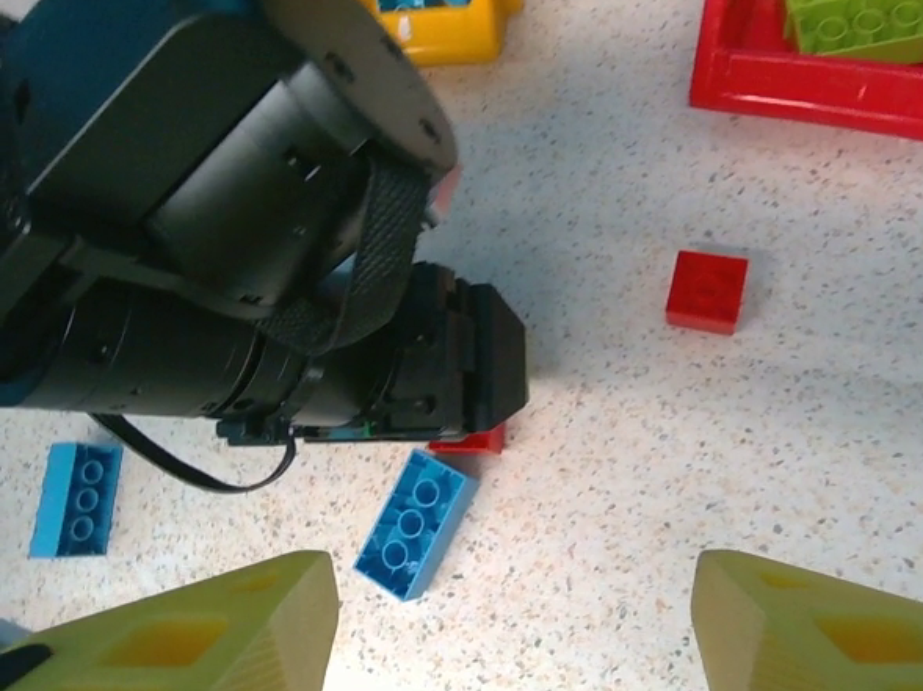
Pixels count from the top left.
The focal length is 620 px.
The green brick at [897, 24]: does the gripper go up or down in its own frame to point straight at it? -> Up.
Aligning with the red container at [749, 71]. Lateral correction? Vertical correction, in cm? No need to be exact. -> 11 centimeters right; 6 centimeters up.
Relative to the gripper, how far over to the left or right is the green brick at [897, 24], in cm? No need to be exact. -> 18 centimeters right.
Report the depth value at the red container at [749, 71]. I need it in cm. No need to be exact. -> Roughly 28 centimeters.
